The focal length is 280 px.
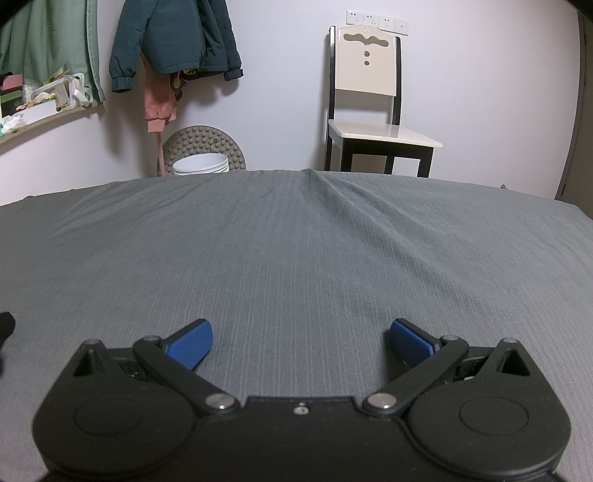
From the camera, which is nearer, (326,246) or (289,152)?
(326,246)

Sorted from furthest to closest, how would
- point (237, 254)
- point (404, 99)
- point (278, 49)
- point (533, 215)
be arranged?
point (404, 99)
point (278, 49)
point (533, 215)
point (237, 254)

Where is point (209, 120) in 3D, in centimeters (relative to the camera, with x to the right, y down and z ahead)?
(-48.4, -71.2, 124.5)

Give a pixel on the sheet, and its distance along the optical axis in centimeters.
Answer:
(296, 252), 20.0 centimeters

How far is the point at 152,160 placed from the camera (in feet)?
4.259

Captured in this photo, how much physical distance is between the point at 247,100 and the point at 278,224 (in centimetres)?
126.8

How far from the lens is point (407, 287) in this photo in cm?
17.4

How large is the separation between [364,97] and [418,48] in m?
0.448

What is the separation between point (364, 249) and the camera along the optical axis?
0.679 ft

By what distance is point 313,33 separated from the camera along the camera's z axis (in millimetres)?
1016

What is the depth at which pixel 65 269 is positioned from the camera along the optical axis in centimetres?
17.1

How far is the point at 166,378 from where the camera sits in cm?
6.3

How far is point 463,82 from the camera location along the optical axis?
1.145m

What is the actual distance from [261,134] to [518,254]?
135.1cm

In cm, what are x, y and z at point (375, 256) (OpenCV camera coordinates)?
(5.3, -0.2, 20.0)

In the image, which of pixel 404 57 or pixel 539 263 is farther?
pixel 404 57

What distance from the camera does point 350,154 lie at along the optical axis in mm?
935

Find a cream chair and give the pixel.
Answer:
(370,129)

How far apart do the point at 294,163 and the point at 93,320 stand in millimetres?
1410
